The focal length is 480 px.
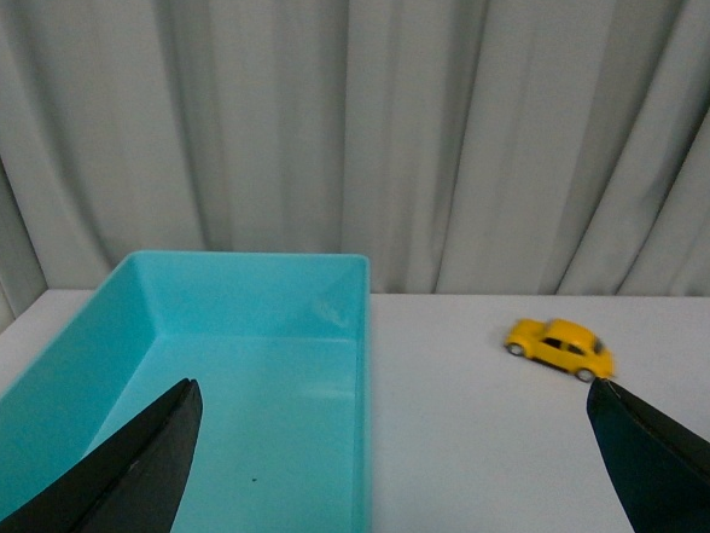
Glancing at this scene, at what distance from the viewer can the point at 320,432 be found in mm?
411

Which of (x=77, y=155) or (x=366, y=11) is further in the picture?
(x=77, y=155)

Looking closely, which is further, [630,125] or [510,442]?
[630,125]

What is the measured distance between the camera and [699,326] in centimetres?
56.5

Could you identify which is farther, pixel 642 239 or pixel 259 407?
pixel 642 239

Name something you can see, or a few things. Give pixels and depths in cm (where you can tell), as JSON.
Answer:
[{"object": "toy", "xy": [559, 347], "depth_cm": 48.2}, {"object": "turquoise bin", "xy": [361, 347]}]

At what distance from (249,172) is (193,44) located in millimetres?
131

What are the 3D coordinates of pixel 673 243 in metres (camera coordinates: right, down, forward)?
(0.371, -0.027, 0.567)

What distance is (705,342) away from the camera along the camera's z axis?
0.539 m

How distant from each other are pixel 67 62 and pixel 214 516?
0.439 m

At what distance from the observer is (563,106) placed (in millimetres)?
475

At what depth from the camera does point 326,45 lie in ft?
1.501

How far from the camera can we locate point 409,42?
450mm

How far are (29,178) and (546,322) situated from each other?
60.4cm

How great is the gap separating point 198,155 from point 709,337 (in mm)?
605

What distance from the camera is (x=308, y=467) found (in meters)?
0.380

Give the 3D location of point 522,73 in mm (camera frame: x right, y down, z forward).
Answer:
(156, -180, 456)

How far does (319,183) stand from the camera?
1.749 feet
